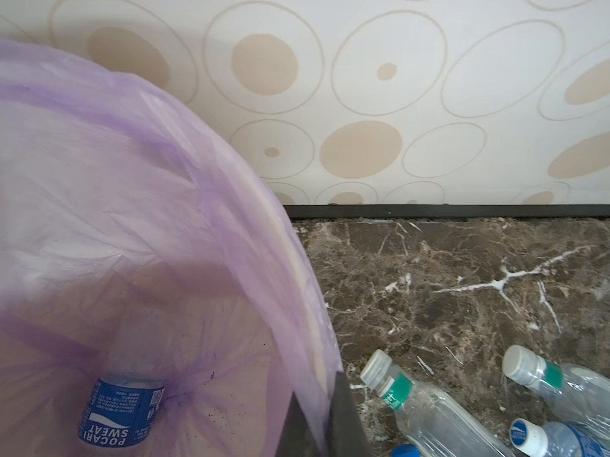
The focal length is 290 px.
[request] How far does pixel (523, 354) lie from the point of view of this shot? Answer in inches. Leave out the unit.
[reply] 13.1
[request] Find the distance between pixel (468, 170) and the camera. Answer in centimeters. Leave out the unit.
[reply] 40.6
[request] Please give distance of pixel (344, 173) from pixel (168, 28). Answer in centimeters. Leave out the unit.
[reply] 24.8
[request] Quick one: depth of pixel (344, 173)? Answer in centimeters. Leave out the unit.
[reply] 40.0
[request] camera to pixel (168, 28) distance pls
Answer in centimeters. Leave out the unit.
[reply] 22.5
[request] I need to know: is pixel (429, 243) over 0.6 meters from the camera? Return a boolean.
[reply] False
